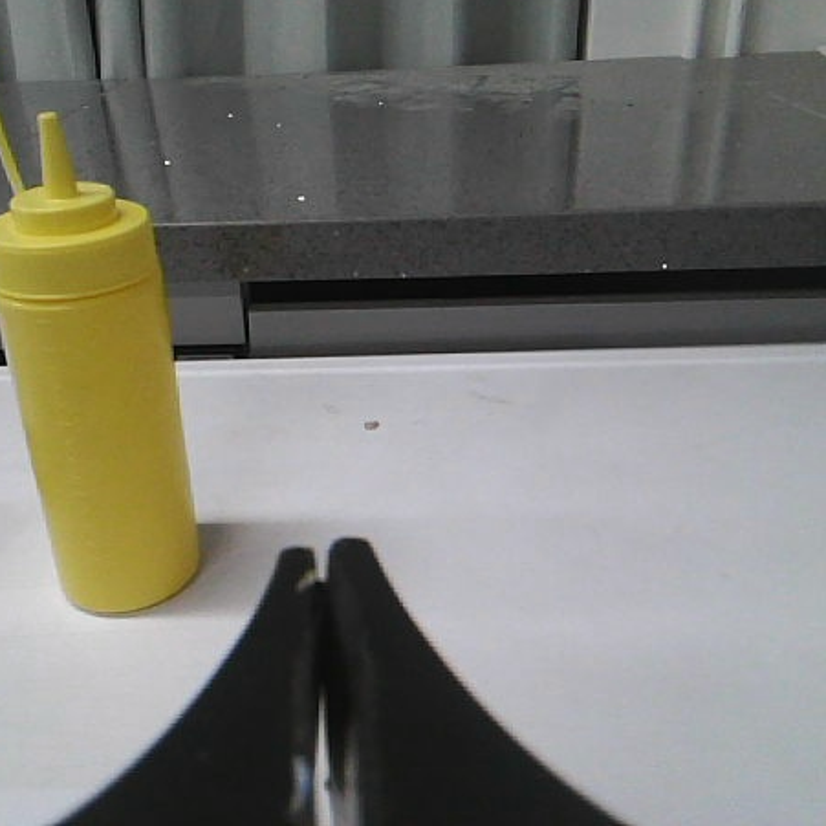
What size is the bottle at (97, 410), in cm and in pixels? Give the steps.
Actual size ≈ 20.2 cm
Edge pixels: (48, 112), (131, 611)
Size in pixels = √((131 − 48)² + (611 − 112)²) = 506 px
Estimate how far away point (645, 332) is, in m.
0.59
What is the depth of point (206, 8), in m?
1.12
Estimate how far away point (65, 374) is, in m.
0.33
